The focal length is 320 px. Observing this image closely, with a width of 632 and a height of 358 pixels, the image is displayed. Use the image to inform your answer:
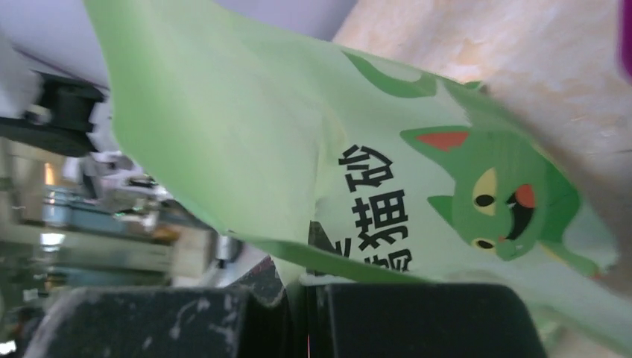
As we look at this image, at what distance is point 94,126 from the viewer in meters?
0.429

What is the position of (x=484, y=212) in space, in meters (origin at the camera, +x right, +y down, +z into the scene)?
(0.093, 0.017, 0.178)

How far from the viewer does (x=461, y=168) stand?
0.179 m

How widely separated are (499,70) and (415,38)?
16.0 cm

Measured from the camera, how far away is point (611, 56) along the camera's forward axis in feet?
0.764

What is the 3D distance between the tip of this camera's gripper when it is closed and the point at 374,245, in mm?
38

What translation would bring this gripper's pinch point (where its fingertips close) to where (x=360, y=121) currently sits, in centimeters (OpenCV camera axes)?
(2.8, -5.3, 2.7)

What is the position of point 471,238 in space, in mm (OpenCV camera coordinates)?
(85, 31, 176)

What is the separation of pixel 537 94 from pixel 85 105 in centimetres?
52.6

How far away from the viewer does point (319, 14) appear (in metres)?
0.663

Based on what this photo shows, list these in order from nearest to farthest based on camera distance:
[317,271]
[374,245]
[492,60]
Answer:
[317,271]
[374,245]
[492,60]

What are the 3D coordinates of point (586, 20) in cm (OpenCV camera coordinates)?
(21.5, -12.8, 25.4)

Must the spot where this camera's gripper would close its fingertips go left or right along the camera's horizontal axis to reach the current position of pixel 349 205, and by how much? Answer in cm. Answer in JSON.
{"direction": "right", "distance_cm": 2.1}

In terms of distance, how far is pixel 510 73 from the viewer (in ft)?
0.985

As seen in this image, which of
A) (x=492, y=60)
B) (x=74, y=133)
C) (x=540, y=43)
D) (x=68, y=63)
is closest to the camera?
(x=540, y=43)

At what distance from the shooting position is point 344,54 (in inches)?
6.95

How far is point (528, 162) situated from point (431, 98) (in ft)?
0.228

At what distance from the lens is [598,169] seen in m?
0.223

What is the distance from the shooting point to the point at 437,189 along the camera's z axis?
176mm

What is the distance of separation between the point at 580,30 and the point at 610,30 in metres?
0.021

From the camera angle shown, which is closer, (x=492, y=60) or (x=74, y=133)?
(x=492, y=60)

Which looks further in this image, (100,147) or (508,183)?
(100,147)

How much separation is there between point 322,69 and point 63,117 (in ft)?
1.344

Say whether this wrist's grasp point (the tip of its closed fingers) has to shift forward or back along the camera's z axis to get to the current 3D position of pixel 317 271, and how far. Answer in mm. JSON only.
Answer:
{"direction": "back", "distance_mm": 61}

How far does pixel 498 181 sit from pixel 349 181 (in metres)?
0.086

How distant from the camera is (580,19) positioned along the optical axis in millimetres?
258

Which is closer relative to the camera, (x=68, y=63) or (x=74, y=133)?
(x=74, y=133)
